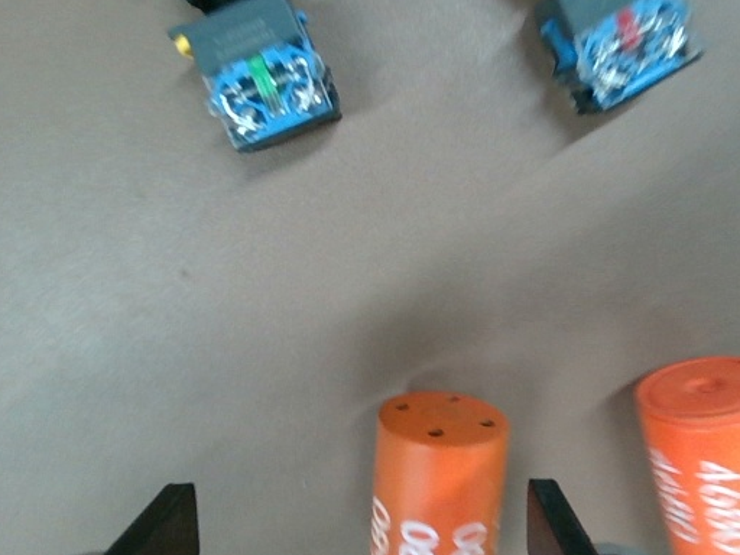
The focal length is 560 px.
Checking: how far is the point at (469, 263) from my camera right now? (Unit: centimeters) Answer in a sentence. Looking through the camera, the point at (469, 263) is about 20.4 cm away.
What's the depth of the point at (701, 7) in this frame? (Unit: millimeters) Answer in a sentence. From the viewpoint of this photo, the point at (701, 7) is 185 mm away.
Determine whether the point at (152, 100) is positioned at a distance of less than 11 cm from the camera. no
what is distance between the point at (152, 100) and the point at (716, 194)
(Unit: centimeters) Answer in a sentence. The point at (716, 194) lies at a distance from the point at (152, 100) of about 20.3 cm.
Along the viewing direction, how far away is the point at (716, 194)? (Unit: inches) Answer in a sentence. The point at (716, 194) is at a depth of 7.7 in.
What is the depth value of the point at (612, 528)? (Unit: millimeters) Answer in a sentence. Measured from the camera, the point at (612, 528) is 222 mm away.
